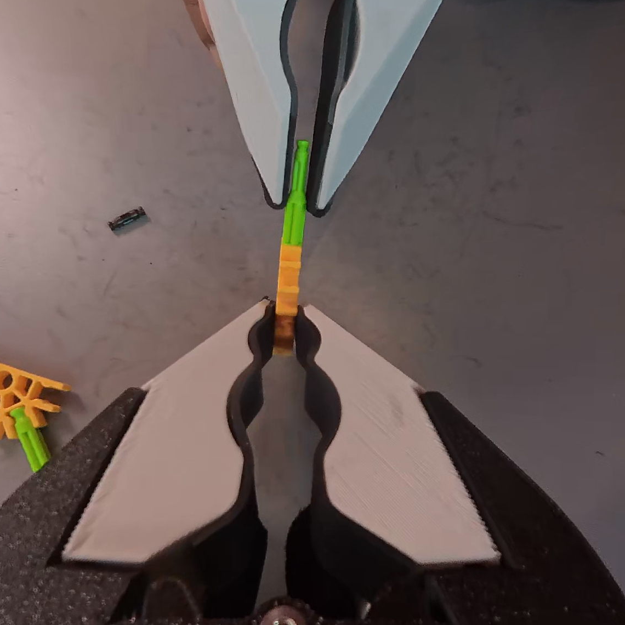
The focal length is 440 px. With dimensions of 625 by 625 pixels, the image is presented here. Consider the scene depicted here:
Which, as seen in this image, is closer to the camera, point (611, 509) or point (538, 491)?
point (538, 491)

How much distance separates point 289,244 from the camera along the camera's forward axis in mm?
132

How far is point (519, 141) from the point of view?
0.21m

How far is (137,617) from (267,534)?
3.54 inches

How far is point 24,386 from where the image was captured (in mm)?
141

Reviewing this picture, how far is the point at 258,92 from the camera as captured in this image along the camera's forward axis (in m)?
0.12

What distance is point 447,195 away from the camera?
0.647ft

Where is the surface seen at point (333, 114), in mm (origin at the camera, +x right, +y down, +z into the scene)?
(5, -49, 118)

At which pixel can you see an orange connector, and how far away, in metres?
[288, 282], 0.127 metres

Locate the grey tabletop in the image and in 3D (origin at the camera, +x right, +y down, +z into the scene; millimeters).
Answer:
(505,282), at (78, -11, 186)

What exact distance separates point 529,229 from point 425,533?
0.17 m

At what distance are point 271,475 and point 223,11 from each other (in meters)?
0.13

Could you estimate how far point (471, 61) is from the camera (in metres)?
0.23

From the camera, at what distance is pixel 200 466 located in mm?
75

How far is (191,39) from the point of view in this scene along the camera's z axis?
0.678ft

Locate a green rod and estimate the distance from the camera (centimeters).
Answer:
[297,197], 13.0 centimeters

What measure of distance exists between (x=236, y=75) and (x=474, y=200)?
12.1cm

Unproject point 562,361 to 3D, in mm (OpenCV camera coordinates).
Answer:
(97, 20, 177)
